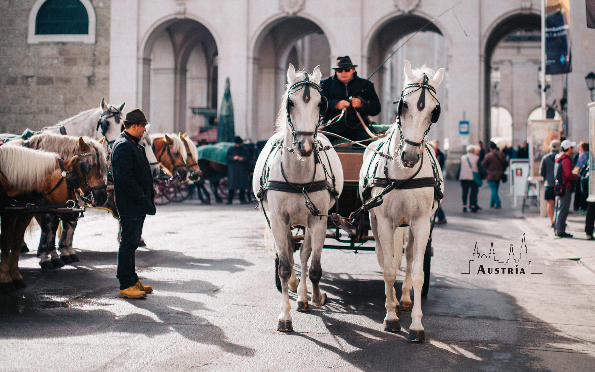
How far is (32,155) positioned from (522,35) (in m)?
57.7

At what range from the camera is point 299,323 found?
546 cm

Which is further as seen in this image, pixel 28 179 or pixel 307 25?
pixel 307 25

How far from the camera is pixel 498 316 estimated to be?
5.72m

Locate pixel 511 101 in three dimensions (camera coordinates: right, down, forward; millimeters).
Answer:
(21651, -8519, 56562)

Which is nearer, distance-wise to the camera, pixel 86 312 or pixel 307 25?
pixel 86 312

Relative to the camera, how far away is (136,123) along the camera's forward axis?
6469 millimetres

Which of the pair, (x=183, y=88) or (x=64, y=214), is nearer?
(x=64, y=214)

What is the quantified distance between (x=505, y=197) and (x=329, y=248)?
57.9 ft

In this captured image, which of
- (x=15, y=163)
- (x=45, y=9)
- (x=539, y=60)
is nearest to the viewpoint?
(x=15, y=163)

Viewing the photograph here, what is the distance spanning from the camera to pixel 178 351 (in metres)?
4.54

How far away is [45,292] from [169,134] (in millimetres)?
6522

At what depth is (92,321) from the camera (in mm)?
5375

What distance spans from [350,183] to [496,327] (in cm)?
257

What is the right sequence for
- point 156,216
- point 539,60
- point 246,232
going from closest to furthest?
point 246,232 → point 156,216 → point 539,60

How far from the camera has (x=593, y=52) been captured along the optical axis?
24094 mm

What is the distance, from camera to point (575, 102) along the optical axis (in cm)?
2441

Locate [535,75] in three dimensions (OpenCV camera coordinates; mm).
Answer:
(23743, -11046, 55969)

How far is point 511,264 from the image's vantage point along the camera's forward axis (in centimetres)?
888

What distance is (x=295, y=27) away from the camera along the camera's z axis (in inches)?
1231

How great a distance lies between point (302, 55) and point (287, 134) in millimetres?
35908

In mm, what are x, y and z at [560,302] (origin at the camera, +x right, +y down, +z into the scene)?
(3001, 1327, 6395)

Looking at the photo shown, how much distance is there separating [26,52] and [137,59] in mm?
5932
